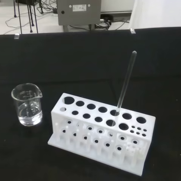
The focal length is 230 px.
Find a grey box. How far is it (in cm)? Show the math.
Location: (79, 10)
Opposite edges: (58, 12), (100, 12)
Apparent size = 100 − 58 = 42 px
Actual size ≈ 44.4 cm
Distance = focal length × actual size / apparent size = 230 × 44.4 / 42 = 243.1 cm
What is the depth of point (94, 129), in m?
0.53
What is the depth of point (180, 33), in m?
0.99
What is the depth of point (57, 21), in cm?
276.6
